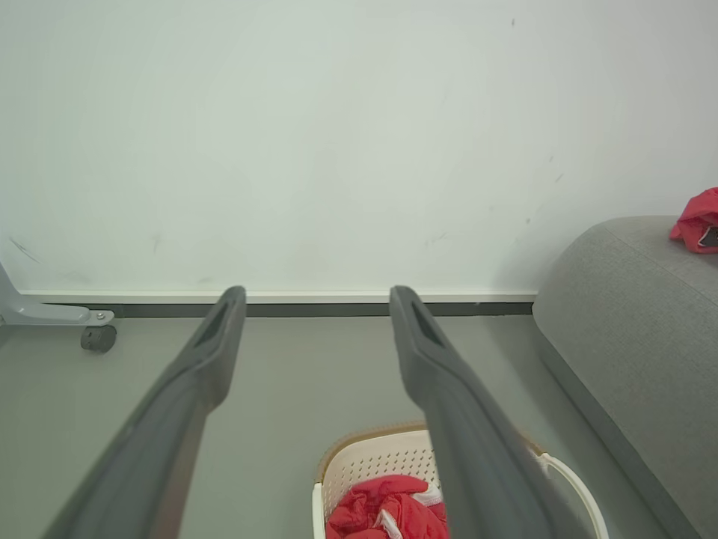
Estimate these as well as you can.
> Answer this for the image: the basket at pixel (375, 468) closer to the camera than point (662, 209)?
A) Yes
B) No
A) Yes
